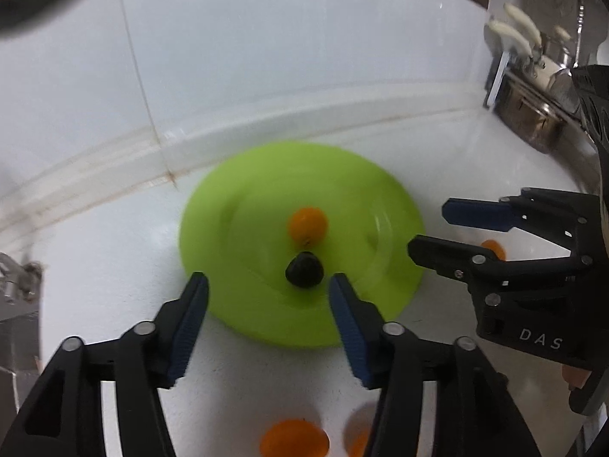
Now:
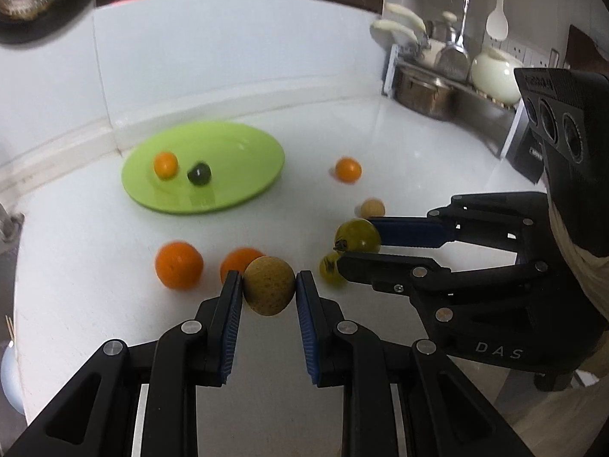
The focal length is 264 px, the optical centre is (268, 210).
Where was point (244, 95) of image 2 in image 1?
[349, 102]
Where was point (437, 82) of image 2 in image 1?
[546, 108]
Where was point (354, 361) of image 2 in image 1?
on the gripper
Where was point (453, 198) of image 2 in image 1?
moved
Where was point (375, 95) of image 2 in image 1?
[477, 107]
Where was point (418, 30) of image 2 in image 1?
[533, 42]
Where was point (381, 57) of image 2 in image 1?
[488, 62]
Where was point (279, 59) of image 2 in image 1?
[393, 56]
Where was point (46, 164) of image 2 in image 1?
[67, 193]
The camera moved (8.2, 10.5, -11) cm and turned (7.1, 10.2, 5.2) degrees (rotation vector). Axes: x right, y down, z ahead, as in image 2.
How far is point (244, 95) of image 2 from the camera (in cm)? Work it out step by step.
Match in image 1: (349, 102)
Lens distortion: too large to triangulate
Estimated depth ≈ 46.3 cm
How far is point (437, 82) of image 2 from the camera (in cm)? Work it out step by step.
Match in image 1: (546, 108)
Lens distortion: too large to triangulate
Estimated depth ≈ 51.2 cm
